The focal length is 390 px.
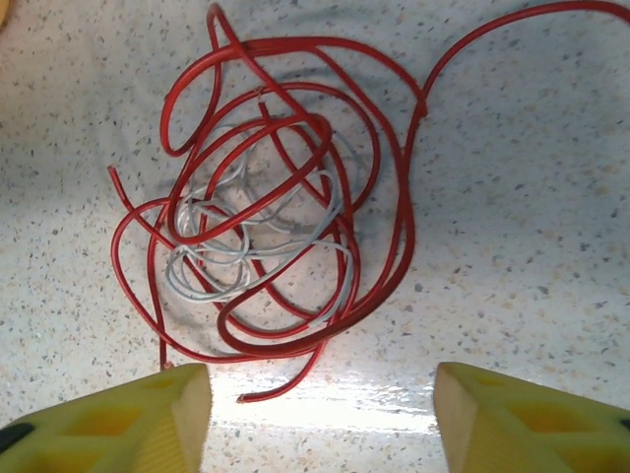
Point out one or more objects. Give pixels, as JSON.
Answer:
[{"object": "white cable", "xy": [258, 249]}]

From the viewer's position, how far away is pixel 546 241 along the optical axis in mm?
157

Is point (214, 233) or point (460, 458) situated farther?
point (214, 233)

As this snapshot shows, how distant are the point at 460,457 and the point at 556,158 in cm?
12.8

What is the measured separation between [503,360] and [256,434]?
0.12m

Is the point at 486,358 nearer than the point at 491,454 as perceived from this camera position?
No

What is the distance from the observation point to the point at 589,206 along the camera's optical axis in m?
0.15

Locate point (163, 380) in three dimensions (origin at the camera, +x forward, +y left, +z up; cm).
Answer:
(8.0, 3.2, -2.9)

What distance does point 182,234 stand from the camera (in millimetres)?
198

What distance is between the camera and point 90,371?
8.57 inches

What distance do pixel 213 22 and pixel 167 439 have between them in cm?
18.9

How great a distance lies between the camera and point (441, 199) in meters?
0.17

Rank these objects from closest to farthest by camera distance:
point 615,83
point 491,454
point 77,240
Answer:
point 491,454 → point 615,83 → point 77,240

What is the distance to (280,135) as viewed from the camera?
0.18m

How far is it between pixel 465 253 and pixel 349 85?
0.295 feet

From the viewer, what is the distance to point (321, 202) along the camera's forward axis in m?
0.18

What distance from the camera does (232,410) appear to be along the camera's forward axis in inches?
7.70

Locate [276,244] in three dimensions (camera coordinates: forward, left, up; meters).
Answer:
(0.187, 0.019, -0.002)
